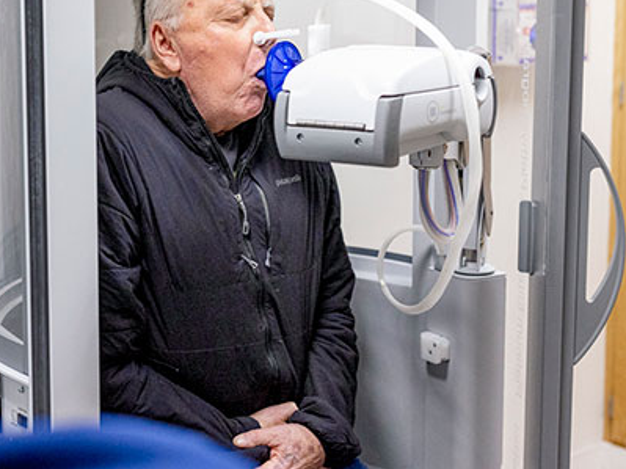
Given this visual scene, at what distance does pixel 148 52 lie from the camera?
57.5 inches

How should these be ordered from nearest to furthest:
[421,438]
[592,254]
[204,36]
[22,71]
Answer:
[22,71], [204,36], [421,438], [592,254]

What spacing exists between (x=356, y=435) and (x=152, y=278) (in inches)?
19.3

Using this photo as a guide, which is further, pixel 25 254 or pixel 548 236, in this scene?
pixel 548 236

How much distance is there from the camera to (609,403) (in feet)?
10.9

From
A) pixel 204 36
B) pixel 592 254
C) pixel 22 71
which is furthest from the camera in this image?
pixel 592 254

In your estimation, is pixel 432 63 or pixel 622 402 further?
pixel 622 402

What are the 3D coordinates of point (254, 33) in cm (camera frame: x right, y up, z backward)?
(-8, 29, -149)

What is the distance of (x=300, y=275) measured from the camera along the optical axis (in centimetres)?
158

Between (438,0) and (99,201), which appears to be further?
(438,0)

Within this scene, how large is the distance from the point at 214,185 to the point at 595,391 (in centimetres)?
217

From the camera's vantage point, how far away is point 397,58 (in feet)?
4.57

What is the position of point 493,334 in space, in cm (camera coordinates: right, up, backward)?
(29, -16, -172)

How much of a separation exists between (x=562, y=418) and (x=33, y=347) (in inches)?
35.6

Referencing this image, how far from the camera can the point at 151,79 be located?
1.44 meters

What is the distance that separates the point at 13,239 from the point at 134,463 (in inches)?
36.6

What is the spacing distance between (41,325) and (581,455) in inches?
95.8

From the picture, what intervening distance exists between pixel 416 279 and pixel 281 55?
1.51ft

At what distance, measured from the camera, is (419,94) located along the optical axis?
1.39 metres

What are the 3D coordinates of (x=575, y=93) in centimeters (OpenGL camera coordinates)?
(41, 22, -168)

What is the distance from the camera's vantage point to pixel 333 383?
1645mm

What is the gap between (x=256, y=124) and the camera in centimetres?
154

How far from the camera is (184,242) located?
1.44m
